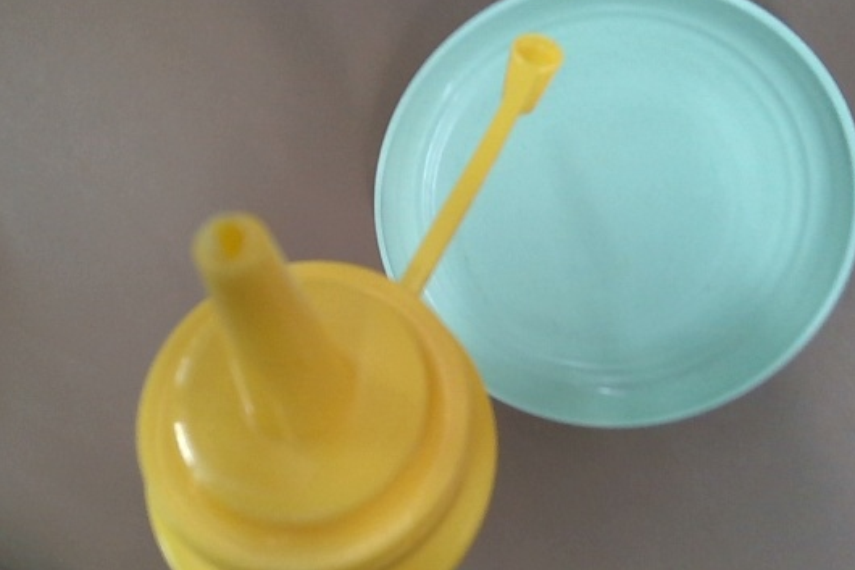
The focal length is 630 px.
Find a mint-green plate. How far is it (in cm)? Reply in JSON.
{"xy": [655, 244], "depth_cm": 28.6}
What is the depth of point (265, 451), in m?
0.08
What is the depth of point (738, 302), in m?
0.28
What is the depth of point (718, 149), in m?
0.26
